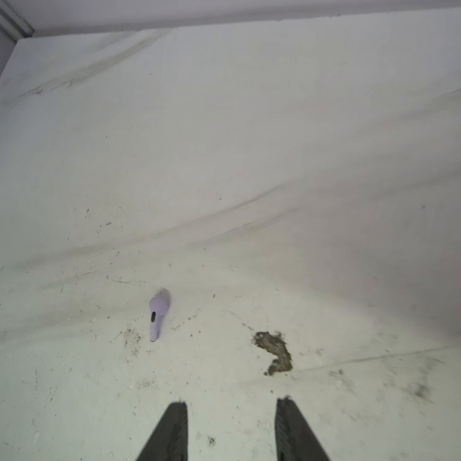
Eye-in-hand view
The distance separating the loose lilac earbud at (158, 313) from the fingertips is 0.15 metres.
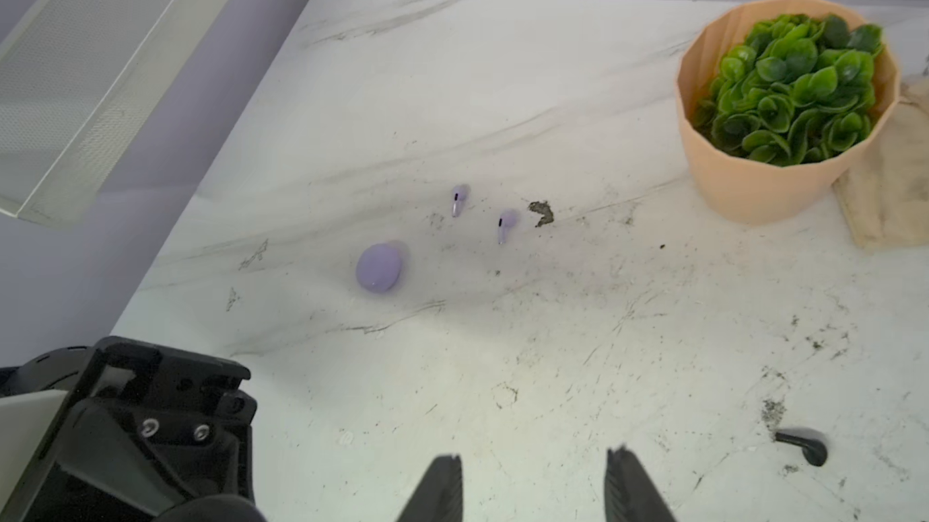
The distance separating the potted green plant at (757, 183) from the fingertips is 0.28 metres.
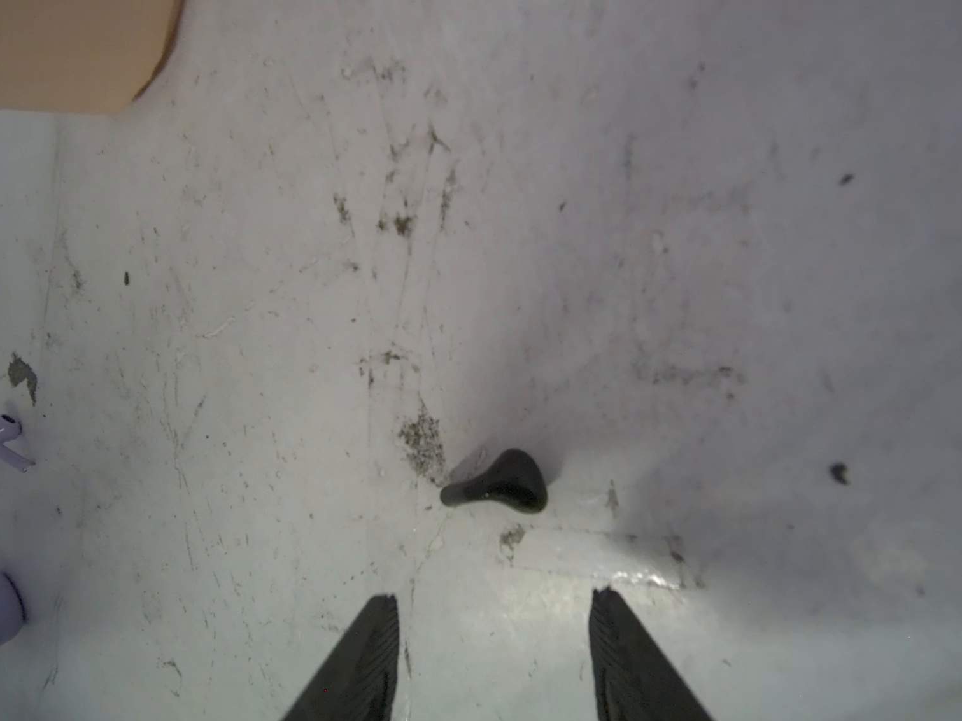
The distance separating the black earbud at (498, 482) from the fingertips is 0.03 metres.
